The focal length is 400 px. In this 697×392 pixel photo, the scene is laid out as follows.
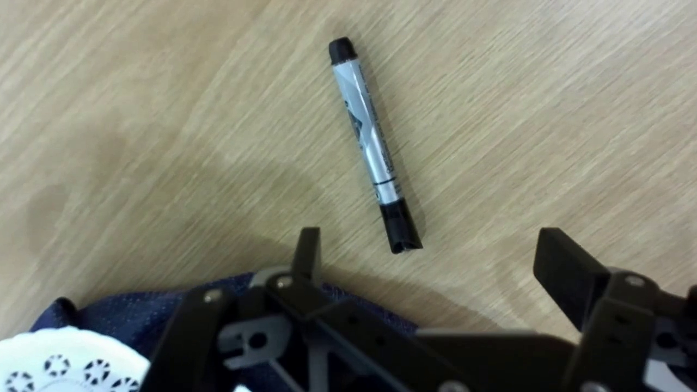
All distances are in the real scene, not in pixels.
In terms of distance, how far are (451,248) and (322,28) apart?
160 mm

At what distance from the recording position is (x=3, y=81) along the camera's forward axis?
0.24 m

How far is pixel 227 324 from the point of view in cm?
10.2

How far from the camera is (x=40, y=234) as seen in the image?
0.27m

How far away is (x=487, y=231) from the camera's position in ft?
0.87

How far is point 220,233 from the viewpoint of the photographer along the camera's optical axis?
10.45 inches

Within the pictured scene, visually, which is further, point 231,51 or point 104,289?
point 104,289

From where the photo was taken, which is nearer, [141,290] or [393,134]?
[393,134]

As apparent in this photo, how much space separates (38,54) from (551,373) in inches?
11.59

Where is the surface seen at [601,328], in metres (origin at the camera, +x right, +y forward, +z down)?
(0.055, 0.088, 0.029)

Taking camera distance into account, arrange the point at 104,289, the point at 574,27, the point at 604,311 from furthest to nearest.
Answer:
the point at 104,289 → the point at 574,27 → the point at 604,311

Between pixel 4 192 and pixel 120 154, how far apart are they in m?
0.08

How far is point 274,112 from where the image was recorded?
24.4 cm

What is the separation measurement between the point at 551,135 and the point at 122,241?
28.5cm

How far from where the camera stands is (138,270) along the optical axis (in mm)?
272

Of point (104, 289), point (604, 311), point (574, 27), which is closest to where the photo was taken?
point (604, 311)

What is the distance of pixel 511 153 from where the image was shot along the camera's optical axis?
9.85 inches

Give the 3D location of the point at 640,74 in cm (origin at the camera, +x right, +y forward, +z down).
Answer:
(17.0, 23.6, -7.3)

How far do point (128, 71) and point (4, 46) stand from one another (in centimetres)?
7.0

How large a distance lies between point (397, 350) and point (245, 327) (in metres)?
0.05

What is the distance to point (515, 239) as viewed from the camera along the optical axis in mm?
265

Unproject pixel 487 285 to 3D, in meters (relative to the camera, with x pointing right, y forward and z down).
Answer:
(0.093, 0.274, 0.060)
